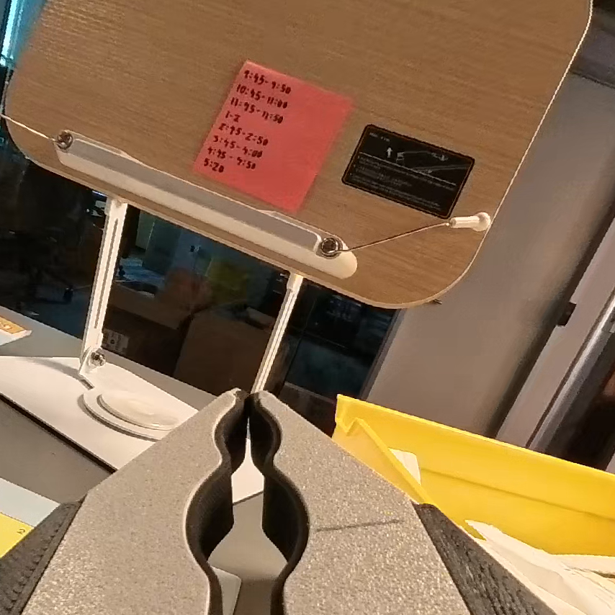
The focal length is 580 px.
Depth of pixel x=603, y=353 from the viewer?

About 2780 mm

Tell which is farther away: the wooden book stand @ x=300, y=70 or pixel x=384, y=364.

Pixel x=384, y=364

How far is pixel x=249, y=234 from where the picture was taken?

About 371 mm

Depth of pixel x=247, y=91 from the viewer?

About 415 mm

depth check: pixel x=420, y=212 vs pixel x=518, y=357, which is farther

Pixel x=518, y=357

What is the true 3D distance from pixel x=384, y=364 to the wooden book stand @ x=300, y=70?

About 3752 mm

